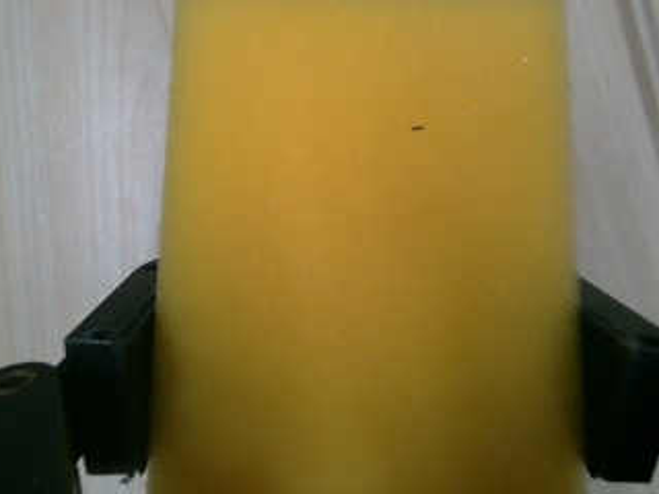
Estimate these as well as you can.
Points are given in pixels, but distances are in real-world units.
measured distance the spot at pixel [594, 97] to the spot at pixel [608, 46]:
2 centimeters
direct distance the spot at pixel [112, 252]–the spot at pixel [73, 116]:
5 centimeters
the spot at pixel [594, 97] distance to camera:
14 centimeters
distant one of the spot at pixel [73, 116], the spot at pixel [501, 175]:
the spot at pixel [73, 116]
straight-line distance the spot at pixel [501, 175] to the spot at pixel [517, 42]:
2 centimeters
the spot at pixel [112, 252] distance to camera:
13 centimeters
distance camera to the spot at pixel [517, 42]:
7 centimeters
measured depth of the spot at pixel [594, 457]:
7 centimeters
